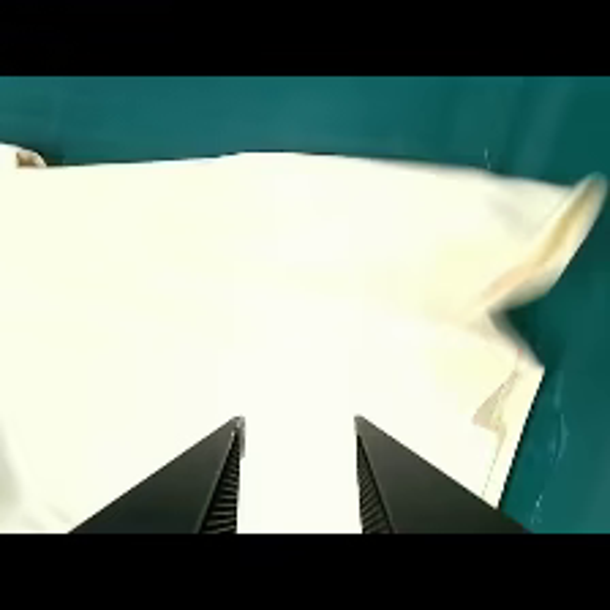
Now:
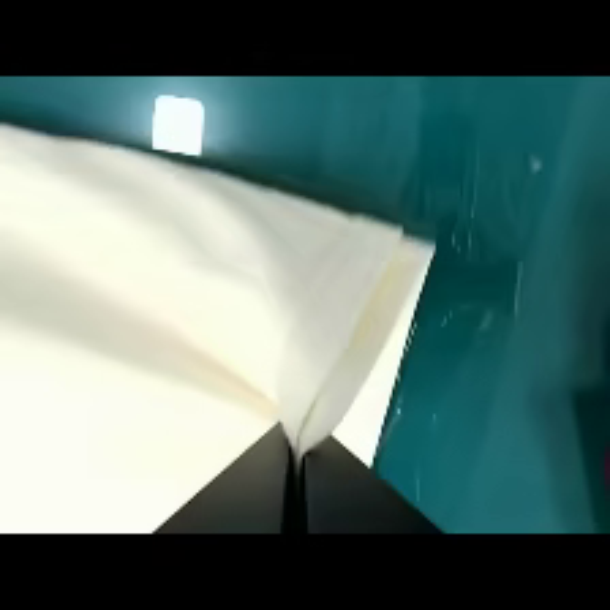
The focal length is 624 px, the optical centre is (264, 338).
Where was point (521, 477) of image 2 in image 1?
out of view
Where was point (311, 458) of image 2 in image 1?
on the gripper
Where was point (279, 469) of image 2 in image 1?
on the gripper
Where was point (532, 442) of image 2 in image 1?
out of view
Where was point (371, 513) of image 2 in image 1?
on the gripper
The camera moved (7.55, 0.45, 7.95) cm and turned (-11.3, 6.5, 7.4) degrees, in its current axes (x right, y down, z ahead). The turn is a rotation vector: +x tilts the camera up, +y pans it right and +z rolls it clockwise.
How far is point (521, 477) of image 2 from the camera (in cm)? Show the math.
Same point in image 1: out of view, so can't triangulate
Depth ≈ 29.3 cm
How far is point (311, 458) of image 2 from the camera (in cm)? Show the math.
Same point in image 1: it moves with the camera, so can't triangulate
Depth ≈ 13.6 cm
